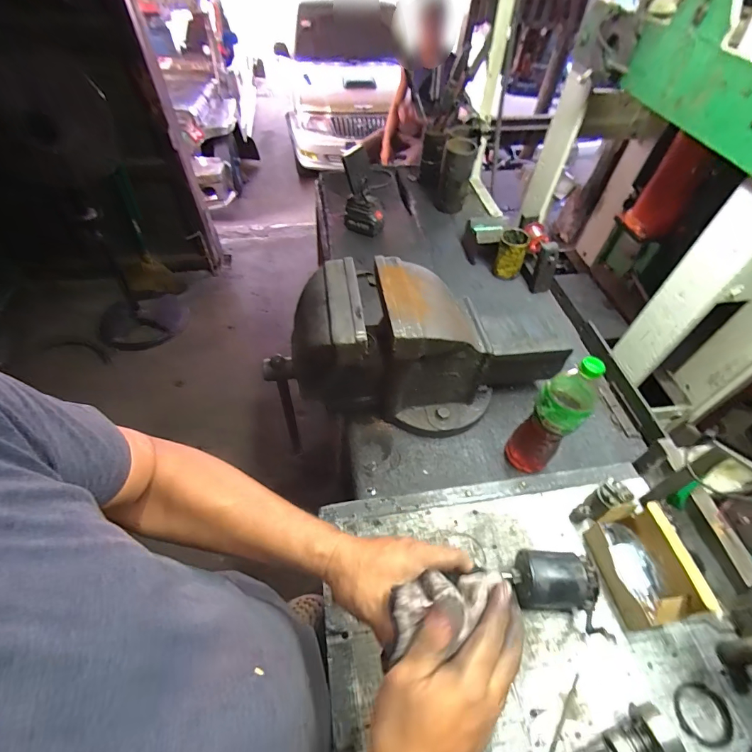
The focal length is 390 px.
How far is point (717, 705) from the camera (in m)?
0.504
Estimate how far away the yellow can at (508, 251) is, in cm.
106.8
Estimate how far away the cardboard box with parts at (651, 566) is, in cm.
56.6
